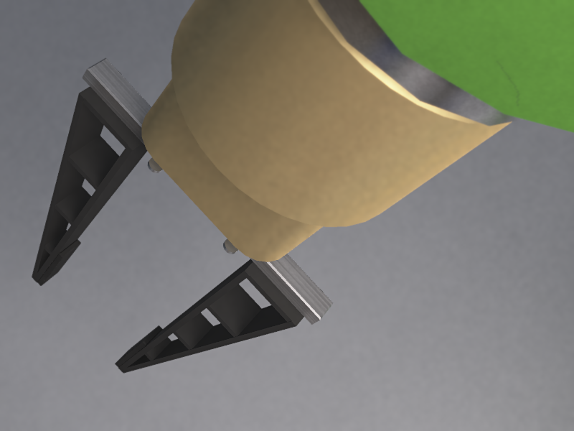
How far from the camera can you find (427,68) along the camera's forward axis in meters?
0.135

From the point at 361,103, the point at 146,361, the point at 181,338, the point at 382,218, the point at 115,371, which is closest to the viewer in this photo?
the point at 361,103

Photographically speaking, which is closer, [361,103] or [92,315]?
[361,103]

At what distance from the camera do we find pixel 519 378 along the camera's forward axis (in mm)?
458

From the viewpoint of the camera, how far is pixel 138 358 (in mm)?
321

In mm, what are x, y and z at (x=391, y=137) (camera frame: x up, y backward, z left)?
(16, -154, -21)

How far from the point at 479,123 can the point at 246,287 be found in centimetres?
33.9

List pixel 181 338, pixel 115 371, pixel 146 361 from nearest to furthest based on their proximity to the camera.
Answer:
1. pixel 181 338
2. pixel 146 361
3. pixel 115 371

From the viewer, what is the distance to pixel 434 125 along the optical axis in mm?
150

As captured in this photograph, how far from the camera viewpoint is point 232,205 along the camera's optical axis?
0.221m

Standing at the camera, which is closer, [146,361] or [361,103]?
[361,103]

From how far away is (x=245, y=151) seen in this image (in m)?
0.171

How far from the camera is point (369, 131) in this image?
0.154 meters

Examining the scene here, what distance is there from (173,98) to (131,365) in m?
0.157

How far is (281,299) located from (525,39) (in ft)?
0.472

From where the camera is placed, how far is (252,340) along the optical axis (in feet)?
1.533

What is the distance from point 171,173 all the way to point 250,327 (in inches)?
2.68

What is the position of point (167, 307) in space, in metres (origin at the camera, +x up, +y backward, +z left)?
(-0.057, -0.475, 0.074)

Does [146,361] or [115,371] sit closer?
[146,361]

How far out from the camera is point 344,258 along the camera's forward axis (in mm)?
487

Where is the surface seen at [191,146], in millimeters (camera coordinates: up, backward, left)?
(20, -216, 27)

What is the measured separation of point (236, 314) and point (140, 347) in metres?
0.065

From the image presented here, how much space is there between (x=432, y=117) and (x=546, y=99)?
24mm
